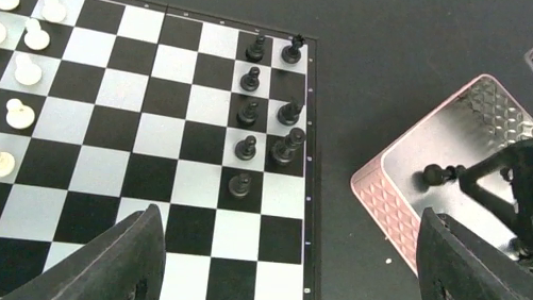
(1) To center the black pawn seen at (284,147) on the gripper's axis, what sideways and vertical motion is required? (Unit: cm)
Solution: left 0.7 cm / down 10.0 cm
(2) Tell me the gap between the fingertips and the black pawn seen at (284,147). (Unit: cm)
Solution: 21.4 cm
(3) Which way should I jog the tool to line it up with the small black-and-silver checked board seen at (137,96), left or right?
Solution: left
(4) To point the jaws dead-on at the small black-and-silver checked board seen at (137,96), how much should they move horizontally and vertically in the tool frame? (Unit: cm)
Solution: left 11.7 cm / down 6.6 cm
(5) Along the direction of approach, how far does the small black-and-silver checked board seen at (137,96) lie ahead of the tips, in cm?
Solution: 20.4 cm
